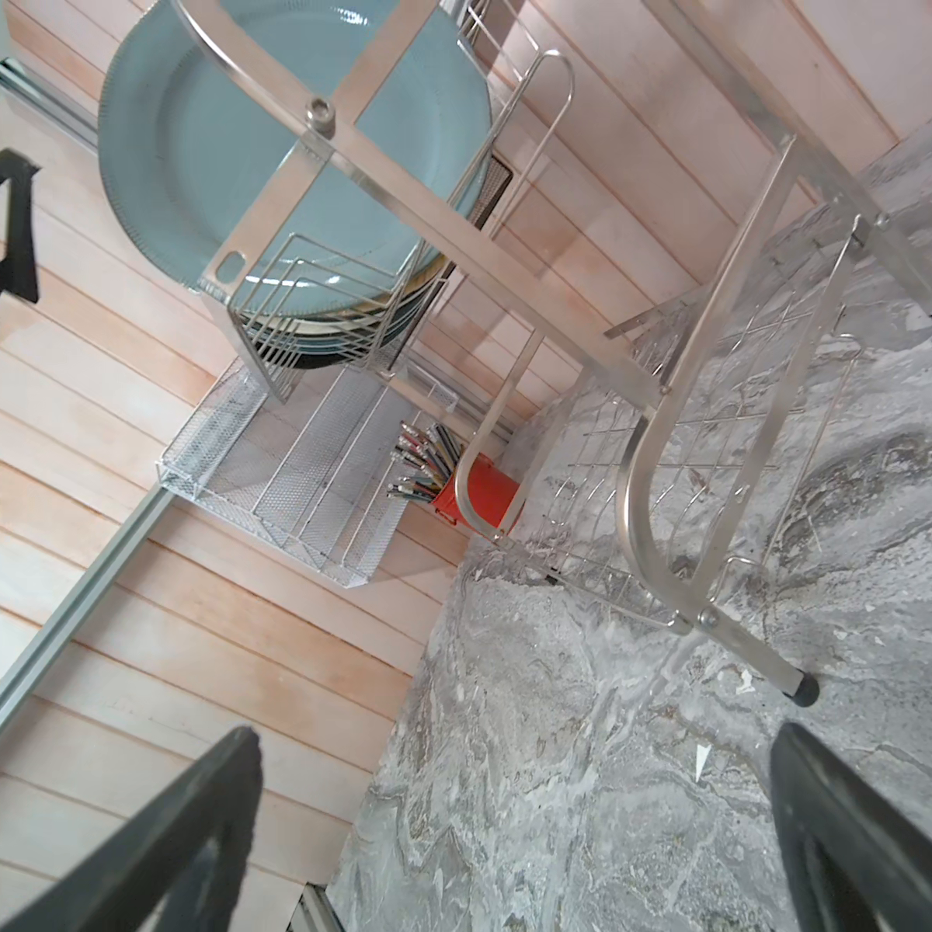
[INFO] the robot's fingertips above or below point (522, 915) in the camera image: above
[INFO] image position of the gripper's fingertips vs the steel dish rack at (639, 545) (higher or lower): lower
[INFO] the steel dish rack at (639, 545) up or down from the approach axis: down
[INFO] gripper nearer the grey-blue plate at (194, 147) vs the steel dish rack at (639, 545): steel dish rack
